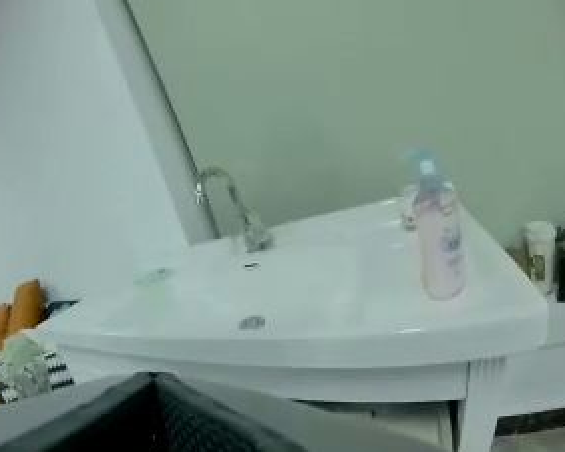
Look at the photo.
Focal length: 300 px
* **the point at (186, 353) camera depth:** 43.4 centimeters
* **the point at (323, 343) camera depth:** 35.8 centimeters
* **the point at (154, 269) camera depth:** 88.3 centimeters
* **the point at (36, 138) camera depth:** 101.5 centimeters
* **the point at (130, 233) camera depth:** 102.3 centimeters
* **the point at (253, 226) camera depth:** 80.6 centimeters
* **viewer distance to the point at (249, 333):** 39.7 centimeters
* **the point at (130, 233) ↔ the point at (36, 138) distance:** 68.4 centimeters
